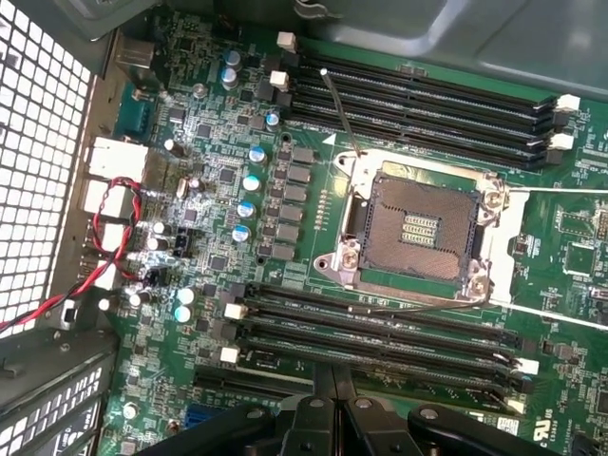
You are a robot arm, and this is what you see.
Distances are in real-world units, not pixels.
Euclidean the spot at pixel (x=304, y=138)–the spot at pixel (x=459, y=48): 9.2 cm
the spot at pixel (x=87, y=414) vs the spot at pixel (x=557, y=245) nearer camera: The spot at pixel (x=87, y=414)
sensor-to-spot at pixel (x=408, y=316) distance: 19.7 cm
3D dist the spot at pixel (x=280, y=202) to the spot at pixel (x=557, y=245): 15.5 cm
